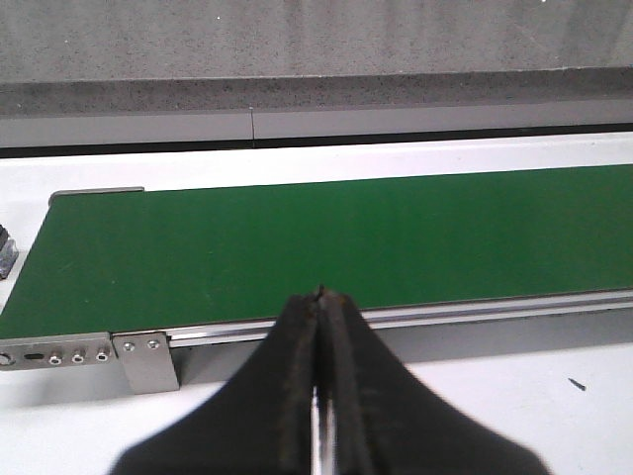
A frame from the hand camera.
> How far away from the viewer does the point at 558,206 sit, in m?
About 0.426 meters.
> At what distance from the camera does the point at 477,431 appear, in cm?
About 6.4 centimeters.
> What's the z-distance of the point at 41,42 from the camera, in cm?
About 59.1 centimeters.
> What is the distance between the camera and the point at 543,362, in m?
About 0.387 meters.
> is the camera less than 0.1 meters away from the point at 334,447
Yes.
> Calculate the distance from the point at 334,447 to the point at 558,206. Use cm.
About 40.8 centimeters.
